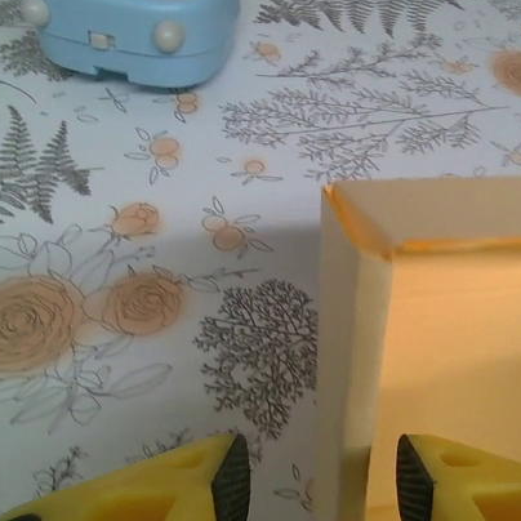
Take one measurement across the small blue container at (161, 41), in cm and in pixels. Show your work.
Real size ≈ 9.0 cm
Edges: (36, 25), (235, 25)
Apparent size = 235 - 36 = 199 px
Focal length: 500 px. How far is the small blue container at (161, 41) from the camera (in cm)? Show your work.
Depth = focal length * real size / apparent size = 500 * 9.0 / 199 = 22.6 cm
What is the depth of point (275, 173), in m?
0.23
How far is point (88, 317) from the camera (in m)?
0.18
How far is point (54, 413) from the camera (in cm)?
15.9
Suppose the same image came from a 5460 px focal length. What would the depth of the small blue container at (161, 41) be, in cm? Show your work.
Depth = focal length * real size / apparent size = 5460 * 9.0 / 199 = 246.9 cm
